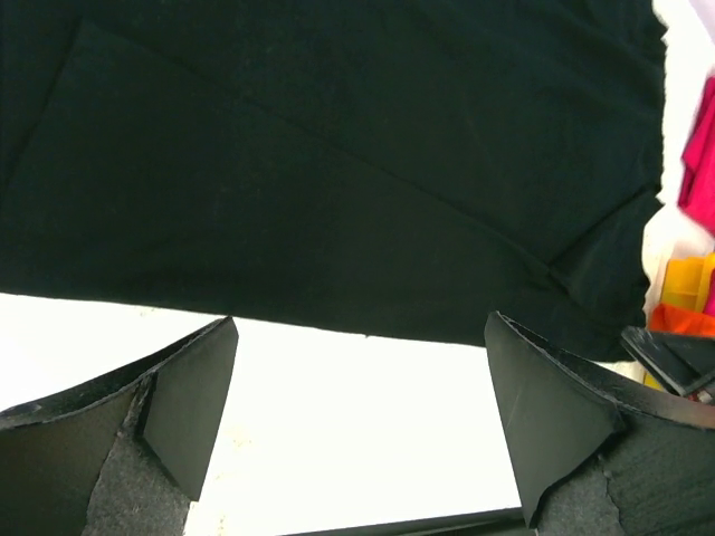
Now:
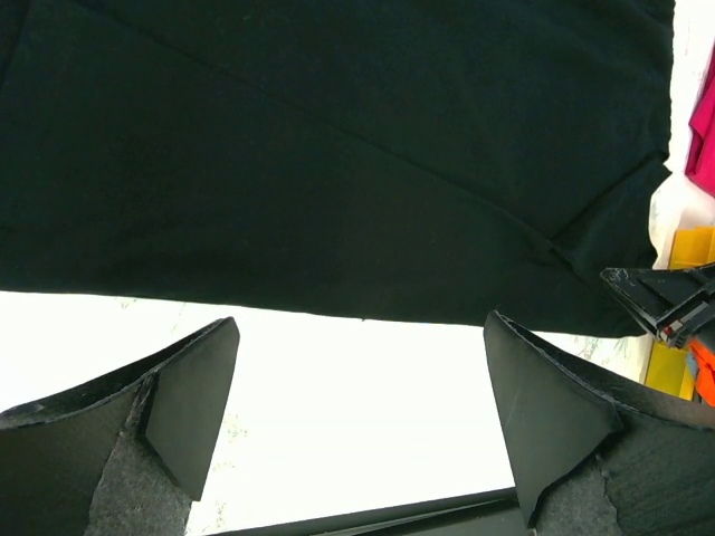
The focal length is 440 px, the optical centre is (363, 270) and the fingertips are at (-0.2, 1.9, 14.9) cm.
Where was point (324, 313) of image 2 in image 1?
[329, 328]
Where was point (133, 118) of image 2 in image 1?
[161, 139]
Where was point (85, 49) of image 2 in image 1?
[122, 75]
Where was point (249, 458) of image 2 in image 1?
[252, 468]
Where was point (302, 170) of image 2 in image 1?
[313, 191]
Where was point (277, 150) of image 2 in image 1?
[291, 172]
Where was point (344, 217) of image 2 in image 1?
[351, 237]
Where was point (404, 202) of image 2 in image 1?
[409, 225]
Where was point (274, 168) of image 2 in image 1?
[287, 188]
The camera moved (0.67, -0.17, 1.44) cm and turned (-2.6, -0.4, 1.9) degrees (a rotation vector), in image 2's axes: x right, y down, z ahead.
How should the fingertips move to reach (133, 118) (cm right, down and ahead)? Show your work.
Match in image 1: (161, 139)
Lens distortion: small
Without the rotation = (161, 139) rotated by (2.6, 0.4, -1.9) degrees = (157, 124)
Shift in x = 157 − 133 = 24 px
Pixels from centre = 157 − 363 = -206 px
Depth = (focal length × move right − pixels from centre × move ahead) ÷ shift = (440 × 0.67 − (-206) × 1.44) ÷ 24 = (294.8 − (-296.64)) ÷ 24 = 591.44 ÷ 24 = 24.6 cm
Right of the camera ≈ -13.0 cm
Down from the camera ≈ -8.6 cm
Offset = (right, down, depth) − fingertips = (-13.0, -8.6, 24.6) − (-0.2, 1.9, 14.9) = (-12.8, -10.5, 9.7) cm
Is that point where the fingertips would close? no
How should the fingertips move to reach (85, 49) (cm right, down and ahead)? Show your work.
Match in image 1: (122, 75)
Lens distortion: small
Without the rotation = (122, 75) rotated by (2.6, 0.4, -1.9) degrees = (114, 60)
Shift in x = 114 − 85 = 29 px
Pixels from centre = 114 − 363 = -249 px
Depth = (focal length × move right − pixels from centre × move ahead) ÷ shift = (440 × 0.67 − (-249) × 1.44) ÷ 29 = (294.8 − (-358.56)) ÷ 29 = 653.36 ÷ 29 = 22.5 cm
Right of the camera ≈ -14.4 cm
Down from the camera ≈ -11.4 cm
Offset = (right, down, depth) − fingertips = (-14.4, -11.4, 22.5) − (-0.2, 1.9, 14.9) = (-14.2, -13.3, 7.6) cm
Is that point where the fingertips would close? no
